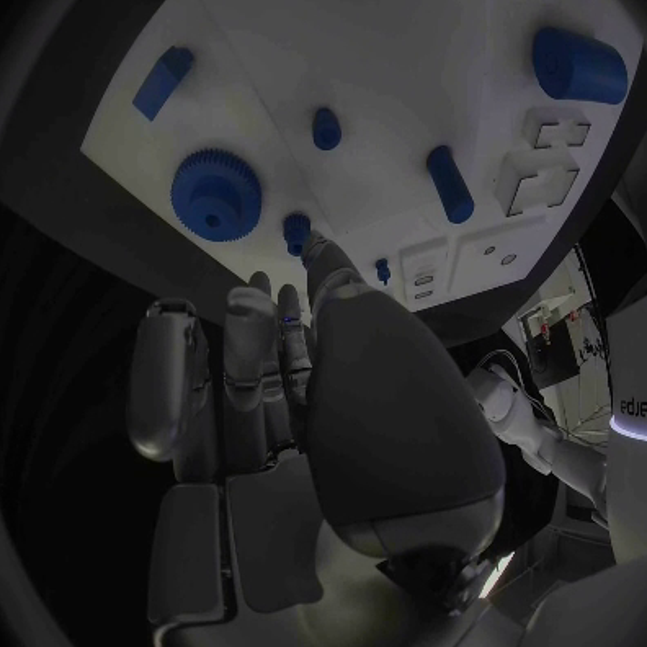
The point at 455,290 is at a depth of 0.28 m.
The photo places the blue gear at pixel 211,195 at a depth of 0.11 m.
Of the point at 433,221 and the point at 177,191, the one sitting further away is the point at 433,221.
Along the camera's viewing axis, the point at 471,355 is 1.11 m out.
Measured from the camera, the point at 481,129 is 0.10 m away.
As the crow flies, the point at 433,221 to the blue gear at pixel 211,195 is 0.18 m.
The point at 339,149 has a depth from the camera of 0.11 m.
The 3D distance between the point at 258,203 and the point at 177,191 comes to 0.05 m.
